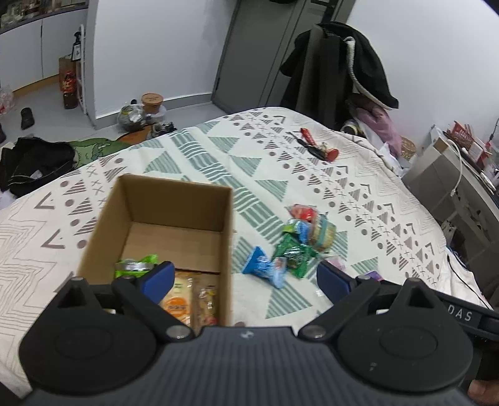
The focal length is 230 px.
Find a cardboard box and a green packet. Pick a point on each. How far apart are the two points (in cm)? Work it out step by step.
Cardboard box: pixel (181, 221), depth: about 33.3 cm
Green packet: pixel (298, 254), depth: about 34.1 cm
Gap in the image plane: about 18.3 cm
Depth gap = 34.1 - 33.3 = 0.8 cm
Total distance = sqrt(gap in the image plane^2 + depth gap^2) = sqrt(18.3^2 + 0.8^2) = 18.3 cm
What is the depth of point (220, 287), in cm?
27.1
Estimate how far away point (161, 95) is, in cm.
125.3
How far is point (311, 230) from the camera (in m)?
0.376
